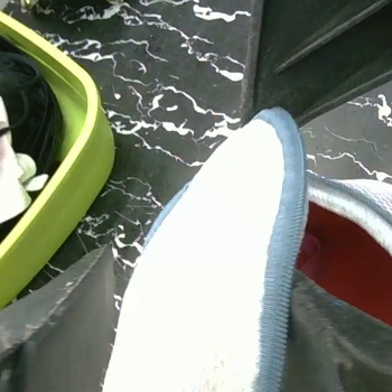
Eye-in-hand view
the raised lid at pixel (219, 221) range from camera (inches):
5.8
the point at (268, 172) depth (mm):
143
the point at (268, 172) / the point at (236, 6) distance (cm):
38.2
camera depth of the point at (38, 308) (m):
0.096
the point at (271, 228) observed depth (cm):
13.2
